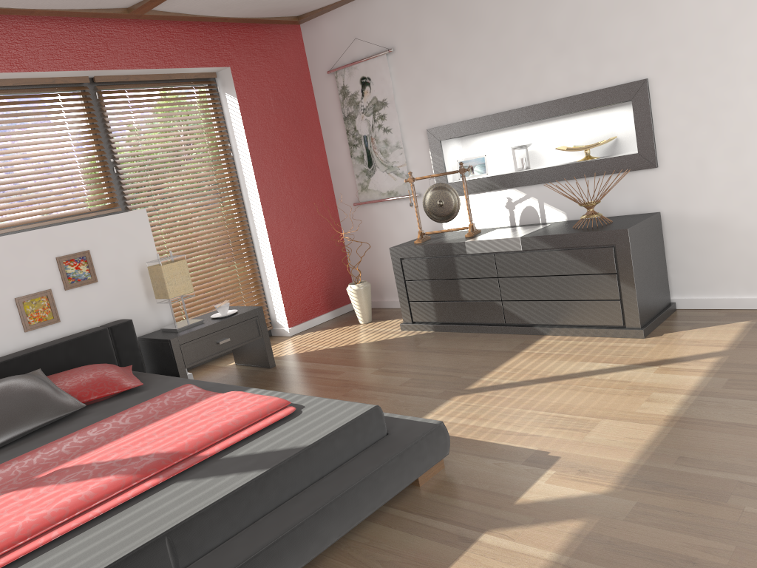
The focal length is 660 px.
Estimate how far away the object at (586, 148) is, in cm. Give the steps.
Endpoints: (555, 149), (616, 138)
Physical span ≈ 39.7 cm
Span in pixels = sqrt((616 - 555)^2 + (149 - 138)^2) = 62 px
Depth = focal length * physical span / span in pixels = 660 * 39.7 / 62 = 422.6 cm
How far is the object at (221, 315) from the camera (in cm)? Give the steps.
Endpoints: (210, 317), (238, 310)
Physical span ≈ 18.5 cm
Span in pixels = sqrt((238 - 210)^2 + (317 - 310)^2) = 29 px
Depth = focal length * physical span / span in pixels = 660 * 18.5 / 29 = 421.0 cm
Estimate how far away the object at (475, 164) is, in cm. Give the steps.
Endpoints: (460, 160), (485, 157)
Physical span ≈ 18.7 cm
Span in pixels = sqrt((485 - 460)^2 + (160 - 157)^2) = 25 px
Depth = focal length * physical span / span in pixels = 660 * 18.7 / 25 = 493.7 cm
